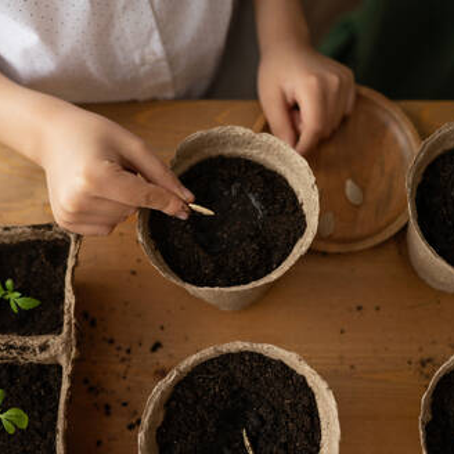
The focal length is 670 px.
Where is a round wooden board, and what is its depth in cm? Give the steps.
Position in the image: (368, 168)
Endpoints: (345, 251), (381, 94)
Span in the image = √((381 − 345)² + (251 − 94)²) = 161 px
Actual span ≈ 8.4 cm
Distance = focal length × actual span / span in the image = 670 × 8.4 / 161 = 35.0 cm
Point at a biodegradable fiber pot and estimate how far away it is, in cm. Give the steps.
Position in the image: (263, 157)
Endpoints: (209, 302), (263, 133)
Span in the image = √((263 − 209)² + (302 − 133)²) = 177 px
Actual span ≈ 8.2 cm
Distance = focal length × actual span / span in the image = 670 × 8.2 / 177 = 31.0 cm
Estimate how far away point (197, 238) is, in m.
0.31
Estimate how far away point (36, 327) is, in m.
0.31
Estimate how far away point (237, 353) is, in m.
0.29
